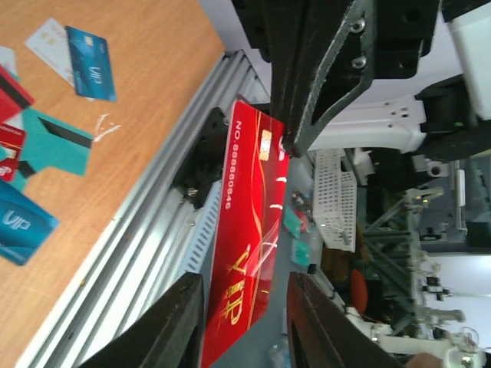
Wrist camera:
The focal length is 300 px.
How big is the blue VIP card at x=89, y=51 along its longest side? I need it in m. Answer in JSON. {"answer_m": 0.083}
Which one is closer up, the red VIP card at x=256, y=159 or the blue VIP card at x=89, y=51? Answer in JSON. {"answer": "red VIP card"}
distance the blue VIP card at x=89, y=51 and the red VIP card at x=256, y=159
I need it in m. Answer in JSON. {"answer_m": 0.368}
